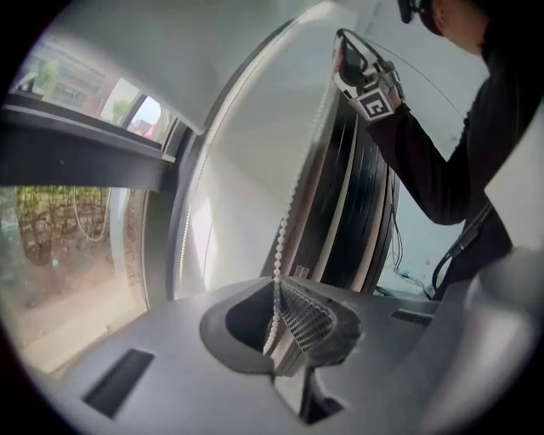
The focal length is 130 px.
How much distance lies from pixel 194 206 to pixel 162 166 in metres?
0.120

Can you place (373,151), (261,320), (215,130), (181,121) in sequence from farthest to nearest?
1. (373,151)
2. (215,130)
3. (181,121)
4. (261,320)

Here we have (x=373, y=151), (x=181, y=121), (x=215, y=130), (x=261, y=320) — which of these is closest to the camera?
(x=261, y=320)

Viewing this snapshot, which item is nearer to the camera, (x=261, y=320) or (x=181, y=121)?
(x=261, y=320)

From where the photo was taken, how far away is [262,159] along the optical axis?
0.842 ft

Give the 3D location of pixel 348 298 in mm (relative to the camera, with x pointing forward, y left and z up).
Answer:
(61, -44, -48)

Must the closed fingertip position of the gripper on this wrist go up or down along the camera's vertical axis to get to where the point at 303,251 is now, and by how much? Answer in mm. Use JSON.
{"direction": "down", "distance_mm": 35}

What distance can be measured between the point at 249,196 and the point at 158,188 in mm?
223

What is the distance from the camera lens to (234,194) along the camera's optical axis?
26.9 centimetres

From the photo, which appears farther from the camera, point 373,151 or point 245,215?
point 373,151

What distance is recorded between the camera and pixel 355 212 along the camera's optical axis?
14.90 inches

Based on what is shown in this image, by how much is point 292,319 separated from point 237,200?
23.7 cm

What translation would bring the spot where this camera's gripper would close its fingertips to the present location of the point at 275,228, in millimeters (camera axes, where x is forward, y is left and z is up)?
(154, 3, 30)

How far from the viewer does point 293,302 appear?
0.082 meters

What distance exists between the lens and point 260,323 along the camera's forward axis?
0.257 feet

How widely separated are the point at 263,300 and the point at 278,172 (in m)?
0.230

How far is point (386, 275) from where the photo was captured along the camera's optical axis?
1257mm

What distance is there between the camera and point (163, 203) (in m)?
0.265

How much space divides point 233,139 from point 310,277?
406 millimetres

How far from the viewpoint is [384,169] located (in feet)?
1.255

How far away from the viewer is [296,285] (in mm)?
87

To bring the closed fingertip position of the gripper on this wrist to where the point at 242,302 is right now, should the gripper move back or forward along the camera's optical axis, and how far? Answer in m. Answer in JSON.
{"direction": "back", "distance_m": 0.045}

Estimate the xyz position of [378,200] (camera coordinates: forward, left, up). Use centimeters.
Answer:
(39.3, -38.7, 5.9)

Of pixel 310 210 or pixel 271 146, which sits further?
pixel 310 210

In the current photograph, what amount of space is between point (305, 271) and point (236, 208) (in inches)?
9.63

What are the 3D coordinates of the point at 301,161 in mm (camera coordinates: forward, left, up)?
(248, -57, 115)

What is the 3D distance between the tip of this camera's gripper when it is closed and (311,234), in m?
0.225
